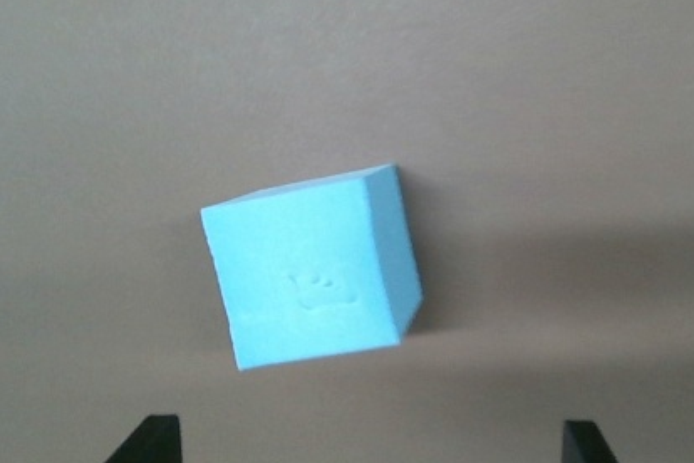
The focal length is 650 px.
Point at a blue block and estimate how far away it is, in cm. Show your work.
Location: (317, 270)
Opposite edges: (296, 183), (331, 354)
Span in pixels = sqrt((331 - 296)^2 + (354 - 183)^2) = 175 px
Real span: about 6.1 cm
Distance = focal length * real span / span in pixels = 650 * 6.1 / 175 = 22.7 cm
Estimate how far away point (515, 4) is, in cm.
26.6
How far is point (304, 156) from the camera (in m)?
0.285
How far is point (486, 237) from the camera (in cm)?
27.9
